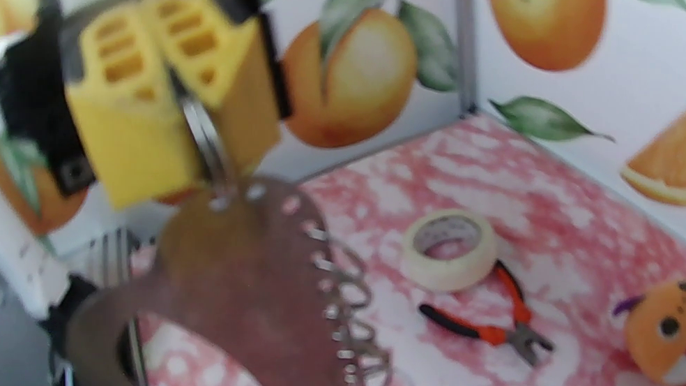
| estimated depth of the orange plush toy (mm) | 361 |
| required jaw opening for the tape roll (mm) | 114 |
| the orange plush toy located at x=682, y=338 ↔ the tape roll located at x=450, y=225 distance (mm) | 333 |
